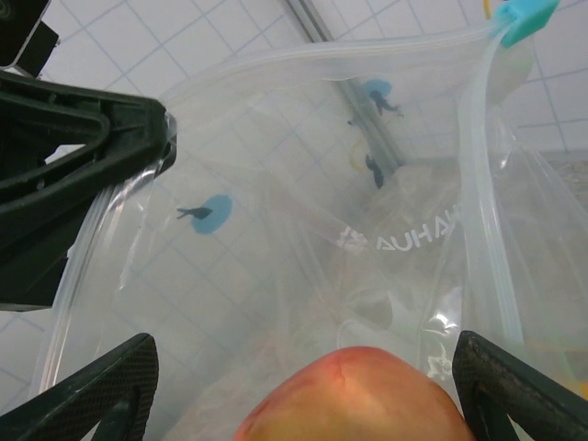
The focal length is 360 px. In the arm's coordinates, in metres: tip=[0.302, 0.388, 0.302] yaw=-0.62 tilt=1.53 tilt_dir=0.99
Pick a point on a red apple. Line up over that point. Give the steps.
Red apple: at (358, 397)
Going straight down, the gripper lands: below the picture
Gap right in the picture: about 0.008 m
Gap up in the picture: about -0.011 m, ignoring height (the point only appears above the landing spot because of the viewpoint)
Picture right, in the arm's axes = (cos(yaw), sin(yaw)) = (cos(-0.62), sin(-0.62)) = (0.814, -0.581)
Picture up, in the arm's axes = (-sin(yaw), cos(yaw)) = (0.581, 0.814)
Move = gap right * picture right + gap up * picture up = 0.008 * (0.814, -0.581) + (-0.011) * (0.581, 0.814) = (0.000, -0.014) m
Goal = tip + move = (0.302, 0.388) + (0.000, -0.014) = (0.302, 0.374) m
Length of the move = sqrt(0.000^2 + (-0.014)^2) = 0.014 m
Lined up to begin with (within 0.02 m)? 0.014 < 0.02, so yes
